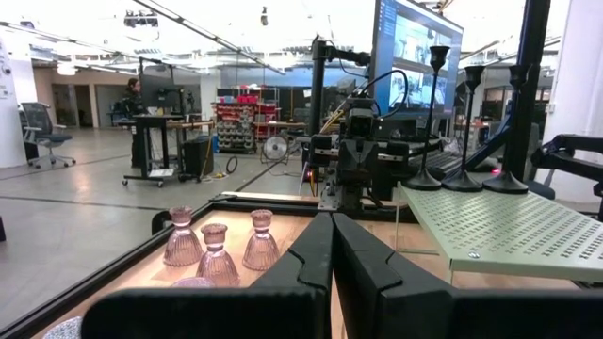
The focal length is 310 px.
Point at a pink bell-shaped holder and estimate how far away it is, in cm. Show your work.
Pixel: (262, 254)
Edges: (259, 270), (269, 210)
Span in the image = sqrt((269 - 259)**2 + (270 - 210)**2) = 61 px
Actual span ~ 10.0 cm
Distance = focal length * actual span / span in the image = 310 * 10.0 / 61 = 50.8 cm
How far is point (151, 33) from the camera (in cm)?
473.0
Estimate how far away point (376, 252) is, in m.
0.074
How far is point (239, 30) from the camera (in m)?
4.742
